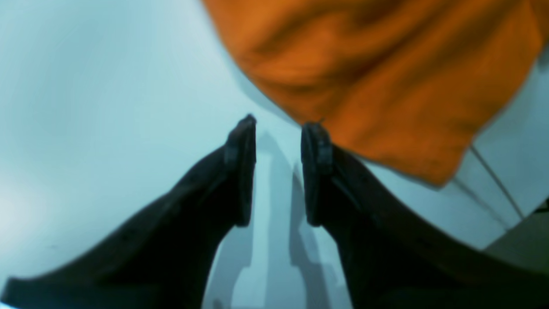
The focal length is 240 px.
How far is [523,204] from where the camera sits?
14.0 centimetres

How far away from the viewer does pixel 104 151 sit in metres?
0.174

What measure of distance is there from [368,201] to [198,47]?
0.461 ft

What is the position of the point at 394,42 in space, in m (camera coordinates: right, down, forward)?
(0.067, -0.063, 0.132)

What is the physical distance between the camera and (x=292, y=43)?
0.136 meters

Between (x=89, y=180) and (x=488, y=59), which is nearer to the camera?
(x=488, y=59)

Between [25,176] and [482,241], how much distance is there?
0.332m

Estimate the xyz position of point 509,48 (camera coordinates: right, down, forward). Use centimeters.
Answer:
(13.0, -5.9, 12.7)

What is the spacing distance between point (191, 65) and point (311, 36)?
7.8cm

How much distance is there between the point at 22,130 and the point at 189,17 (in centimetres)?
15.5

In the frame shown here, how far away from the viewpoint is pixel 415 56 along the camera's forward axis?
0.439 ft

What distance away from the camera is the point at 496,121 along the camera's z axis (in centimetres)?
13.6

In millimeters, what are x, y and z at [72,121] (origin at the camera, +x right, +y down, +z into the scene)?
(-145, -23, 174)

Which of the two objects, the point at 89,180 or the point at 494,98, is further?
the point at 89,180

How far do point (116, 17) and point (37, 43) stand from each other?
0.064 meters

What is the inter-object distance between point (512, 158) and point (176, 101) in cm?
21.3

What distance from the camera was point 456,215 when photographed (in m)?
0.147

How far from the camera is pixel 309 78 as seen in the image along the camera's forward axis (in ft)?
0.447

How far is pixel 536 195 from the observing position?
0.138 m

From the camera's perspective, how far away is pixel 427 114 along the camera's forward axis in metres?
0.139
